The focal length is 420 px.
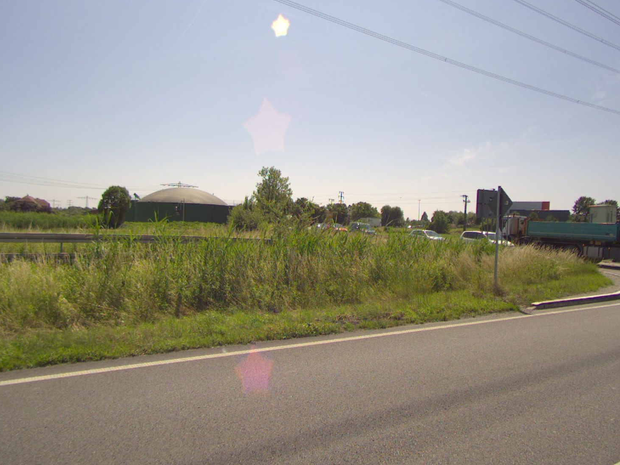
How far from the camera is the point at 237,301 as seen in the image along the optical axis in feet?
28.2

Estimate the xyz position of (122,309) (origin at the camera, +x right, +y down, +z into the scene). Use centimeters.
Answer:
(-344, 135, 739)

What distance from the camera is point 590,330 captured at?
7.52 metres

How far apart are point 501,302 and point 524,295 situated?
1.05m

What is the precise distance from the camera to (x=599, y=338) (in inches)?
273

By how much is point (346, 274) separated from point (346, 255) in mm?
515

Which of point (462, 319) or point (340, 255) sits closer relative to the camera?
point (462, 319)

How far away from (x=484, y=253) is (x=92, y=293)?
15.5m

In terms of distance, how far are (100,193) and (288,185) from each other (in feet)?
112

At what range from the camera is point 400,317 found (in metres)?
7.77

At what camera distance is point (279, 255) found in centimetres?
1051

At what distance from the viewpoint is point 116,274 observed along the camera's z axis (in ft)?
25.1

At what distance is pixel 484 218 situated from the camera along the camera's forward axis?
2535 centimetres

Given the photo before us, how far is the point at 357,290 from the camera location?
33.4 ft

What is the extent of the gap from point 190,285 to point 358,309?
3352 millimetres

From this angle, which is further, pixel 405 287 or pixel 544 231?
pixel 544 231

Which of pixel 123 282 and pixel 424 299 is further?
pixel 424 299

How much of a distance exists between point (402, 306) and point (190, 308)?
413 centimetres

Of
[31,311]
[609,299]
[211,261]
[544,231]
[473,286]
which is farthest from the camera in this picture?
[544,231]

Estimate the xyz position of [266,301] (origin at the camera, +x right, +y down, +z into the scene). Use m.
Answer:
(-0.91, 1.37, 8.54)

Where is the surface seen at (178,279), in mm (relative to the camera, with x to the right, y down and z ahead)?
(-2768, 951, 8607)

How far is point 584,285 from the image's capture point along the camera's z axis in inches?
512

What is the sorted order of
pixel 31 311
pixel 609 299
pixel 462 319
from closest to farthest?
pixel 31 311 < pixel 462 319 < pixel 609 299
